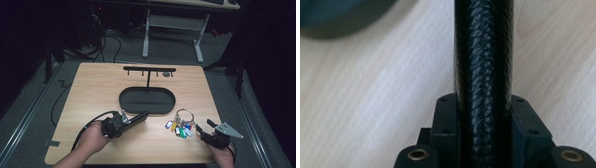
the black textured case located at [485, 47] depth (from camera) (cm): 8.9
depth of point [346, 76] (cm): 20.4
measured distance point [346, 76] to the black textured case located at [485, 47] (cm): 14.8
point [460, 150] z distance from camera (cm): 8.2
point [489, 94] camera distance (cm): 8.7
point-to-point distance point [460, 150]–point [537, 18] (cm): 13.1
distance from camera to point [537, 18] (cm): 17.8
